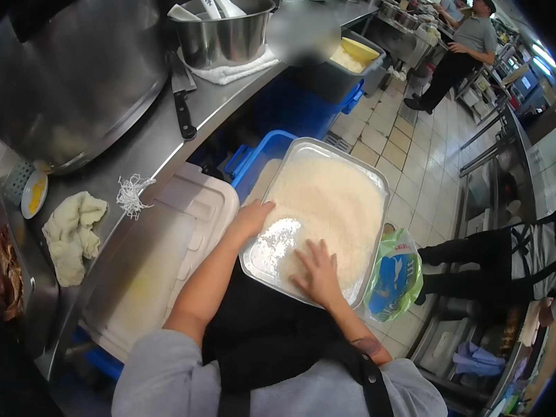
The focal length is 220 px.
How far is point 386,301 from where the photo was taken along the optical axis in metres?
0.692

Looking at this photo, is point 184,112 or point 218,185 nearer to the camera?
point 184,112

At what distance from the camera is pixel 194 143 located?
31.3 centimetres

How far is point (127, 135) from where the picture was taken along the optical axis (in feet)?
0.899

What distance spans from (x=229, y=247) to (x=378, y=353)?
39.7 cm

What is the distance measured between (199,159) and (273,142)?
46.5cm

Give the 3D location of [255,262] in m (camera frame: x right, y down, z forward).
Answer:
(-0.056, 0.137, 0.526)

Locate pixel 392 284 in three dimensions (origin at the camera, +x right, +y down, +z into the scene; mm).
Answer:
(489, 313, 767)

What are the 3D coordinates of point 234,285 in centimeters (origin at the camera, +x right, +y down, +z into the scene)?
(-12.5, 22.3, 58.2)

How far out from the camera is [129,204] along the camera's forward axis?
0.815ft

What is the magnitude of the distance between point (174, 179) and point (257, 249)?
0.273m

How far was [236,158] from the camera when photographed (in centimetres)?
64.2

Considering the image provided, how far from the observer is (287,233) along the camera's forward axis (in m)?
0.564

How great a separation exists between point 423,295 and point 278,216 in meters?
1.237

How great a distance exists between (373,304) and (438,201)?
1245 millimetres

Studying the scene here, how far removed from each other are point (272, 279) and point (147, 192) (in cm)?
36.4

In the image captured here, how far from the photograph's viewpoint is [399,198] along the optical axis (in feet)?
4.325

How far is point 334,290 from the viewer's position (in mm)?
445

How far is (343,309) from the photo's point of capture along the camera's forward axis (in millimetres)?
422
